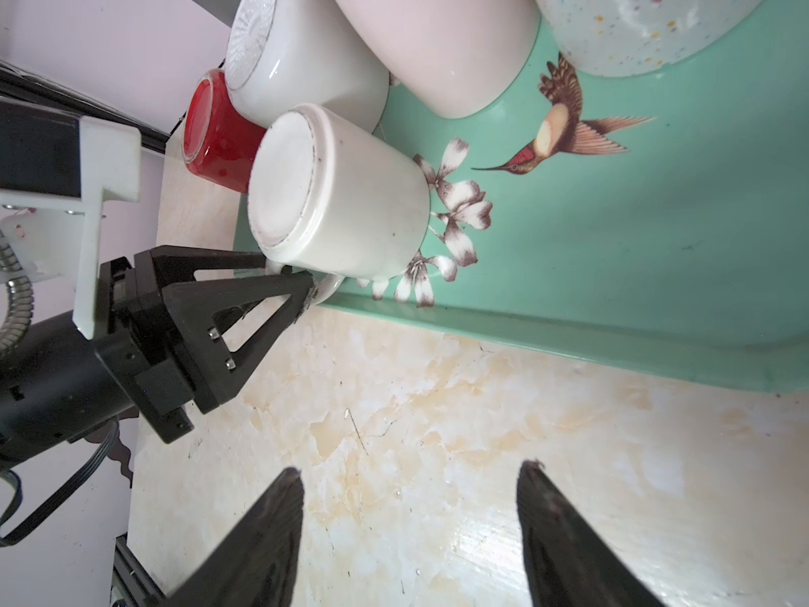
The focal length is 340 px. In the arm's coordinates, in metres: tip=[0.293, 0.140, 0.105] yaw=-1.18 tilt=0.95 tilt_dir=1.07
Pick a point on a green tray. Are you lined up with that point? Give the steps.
Green tray: pixel (706, 258)
Where the gripper would land if lowered vertically: (540, 439)
Offset right in the image ≈ 0.072 m
Offset up in the image ≈ 0.070 m
Image right, in the arm's axes = (cos(yaw), sin(yaw)) = (cos(-1.18), sin(-1.18)) = (0.381, -0.925)
Image up, in the arm's axes = (-sin(yaw), cos(yaw)) = (0.925, 0.381)
Move = offset right · image right + offset up · image up = 0.072 · (0.381, -0.925) + 0.070 · (0.925, 0.381) = (0.092, -0.040) m
Target = tip + move = (0.293, 0.140) + (0.092, -0.040) = (0.385, 0.100) m
Distance to move = √(0.092² + (-0.040)²) = 0.100 m
Lined up (within 0.02 m)? 0.100 ≥ 0.02, so no
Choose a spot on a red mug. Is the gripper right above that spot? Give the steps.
Red mug: pixel (220, 144)
Where the gripper would land if lowered vertically: (540, 439)
Offset right in the image ≈ -0.204 m
Offset up in the image ≈ 0.193 m
Image right, in the arm's axes = (cos(yaw), sin(yaw)) = (cos(-1.18), sin(-1.18)) = (0.381, -0.925)
Image up, in the arm's axes = (-sin(yaw), cos(yaw)) = (0.925, 0.381)
Move = offset right · image right + offset up · image up = -0.204 · (0.381, -0.925) + 0.193 · (0.925, 0.381) = (0.101, 0.262) m
Target = tip + move = (0.293, 0.140) + (0.101, 0.262) = (0.394, 0.402) m
Distance to move = √(0.101² + 0.262²) = 0.281 m
Lined up (within 0.02 m)? 0.281 ≥ 0.02, so no
